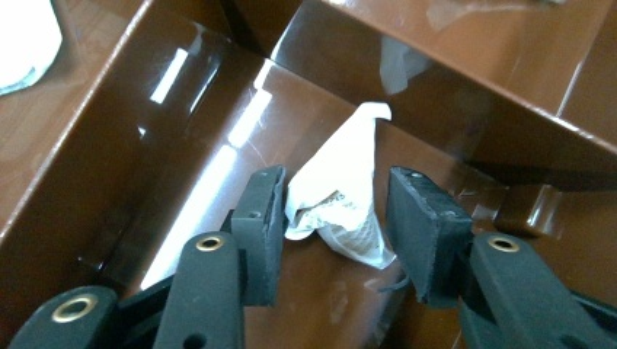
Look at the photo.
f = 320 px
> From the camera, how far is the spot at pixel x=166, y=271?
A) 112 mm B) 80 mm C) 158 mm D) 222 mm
A)
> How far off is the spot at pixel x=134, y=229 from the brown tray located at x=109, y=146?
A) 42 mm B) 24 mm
A)
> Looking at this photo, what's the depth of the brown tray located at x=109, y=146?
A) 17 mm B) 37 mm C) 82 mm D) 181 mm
C)
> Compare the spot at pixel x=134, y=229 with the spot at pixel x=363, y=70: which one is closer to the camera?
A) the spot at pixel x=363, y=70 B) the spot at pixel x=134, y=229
A)
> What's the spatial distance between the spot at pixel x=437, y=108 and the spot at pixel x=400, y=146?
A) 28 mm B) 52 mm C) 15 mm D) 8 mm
A)
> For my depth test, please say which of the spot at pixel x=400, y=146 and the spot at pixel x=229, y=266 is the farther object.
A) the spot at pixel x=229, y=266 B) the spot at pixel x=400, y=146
B)
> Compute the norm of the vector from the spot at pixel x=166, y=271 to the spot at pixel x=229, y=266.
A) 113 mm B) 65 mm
B)
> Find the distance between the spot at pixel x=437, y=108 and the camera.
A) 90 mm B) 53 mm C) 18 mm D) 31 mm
A)
